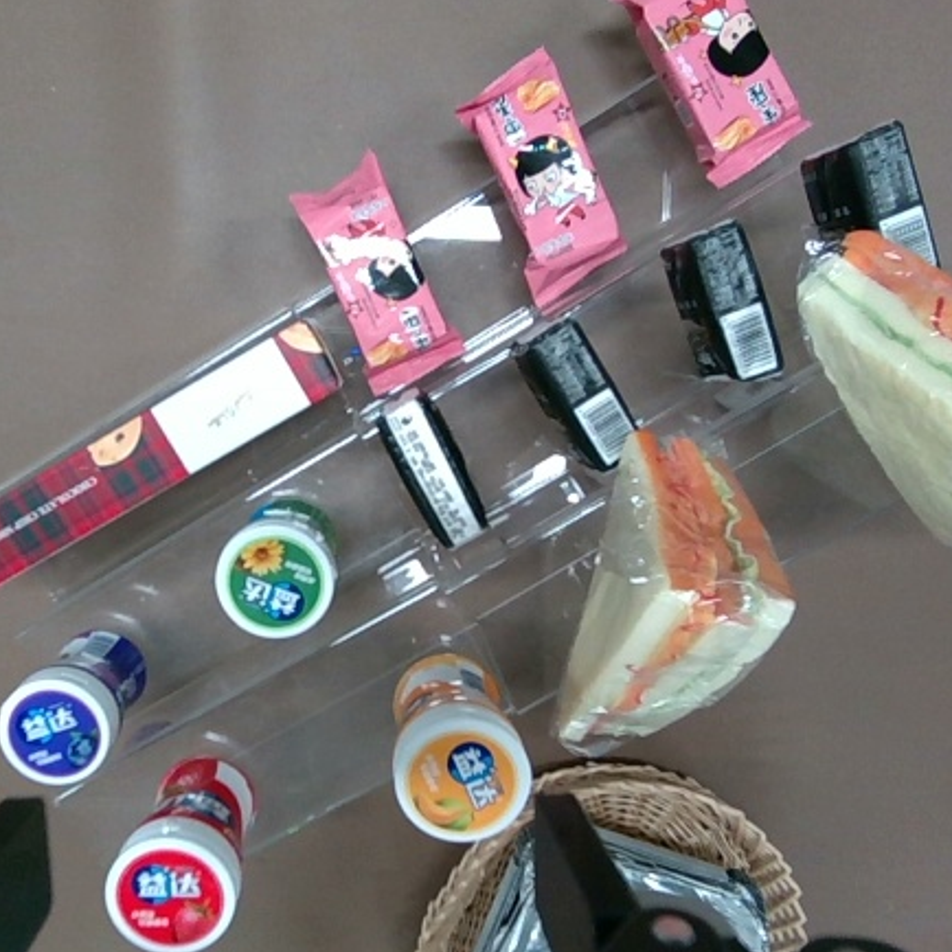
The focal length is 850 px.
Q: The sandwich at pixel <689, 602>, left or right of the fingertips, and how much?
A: Probably 13.0 centimetres right.
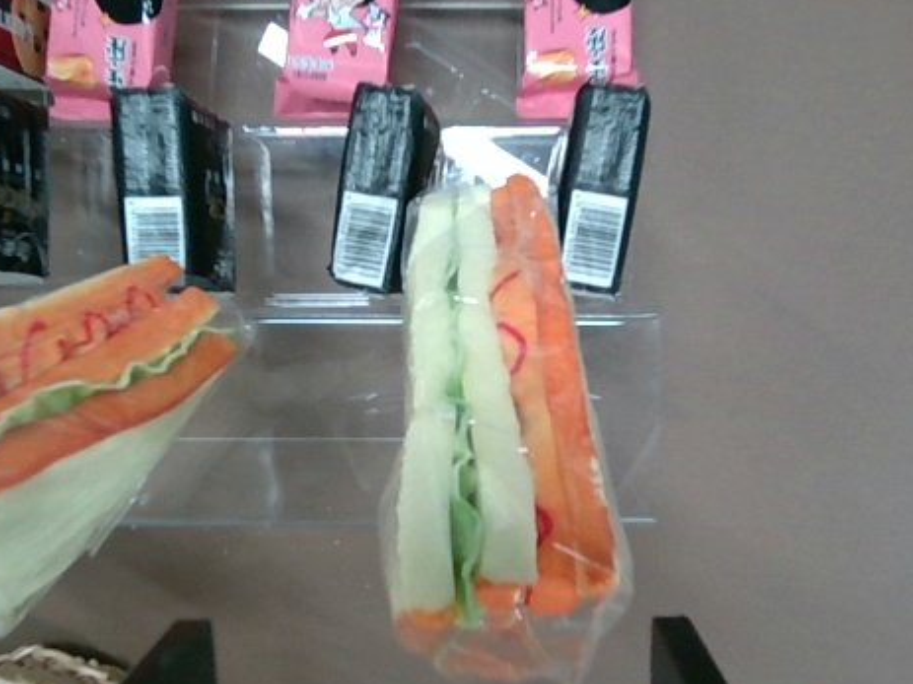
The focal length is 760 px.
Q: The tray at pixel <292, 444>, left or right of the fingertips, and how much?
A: Probably 10.0 centimetres left.
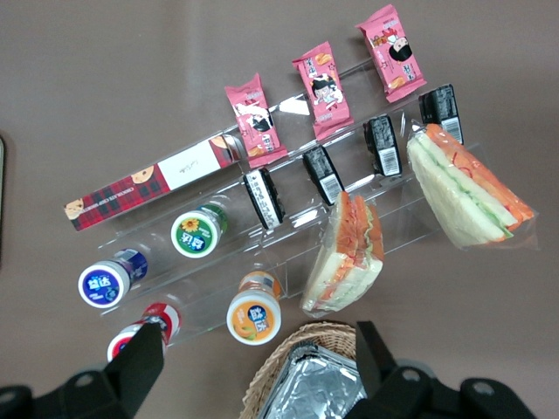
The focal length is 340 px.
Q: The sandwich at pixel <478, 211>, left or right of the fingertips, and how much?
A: Probably 19.1 centimetres right.
